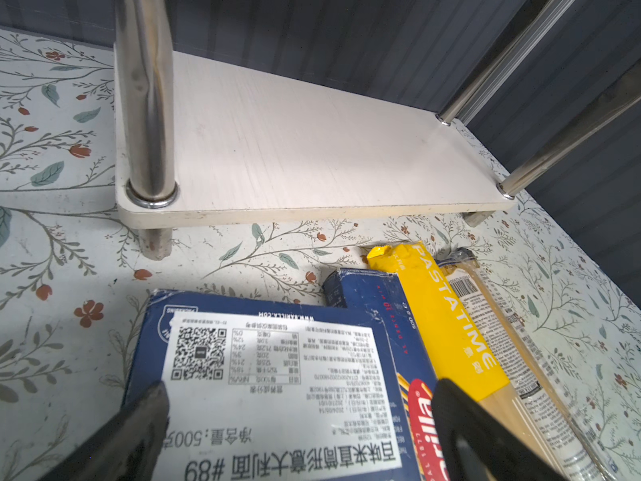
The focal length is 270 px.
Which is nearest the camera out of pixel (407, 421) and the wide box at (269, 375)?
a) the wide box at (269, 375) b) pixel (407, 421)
a
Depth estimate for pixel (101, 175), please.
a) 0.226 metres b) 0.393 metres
a
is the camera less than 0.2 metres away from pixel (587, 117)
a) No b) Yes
a
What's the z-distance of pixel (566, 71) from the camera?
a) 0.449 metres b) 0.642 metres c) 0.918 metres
b
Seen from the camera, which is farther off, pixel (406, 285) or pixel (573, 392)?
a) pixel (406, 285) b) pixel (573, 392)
b
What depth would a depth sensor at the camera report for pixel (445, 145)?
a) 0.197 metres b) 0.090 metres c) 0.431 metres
c
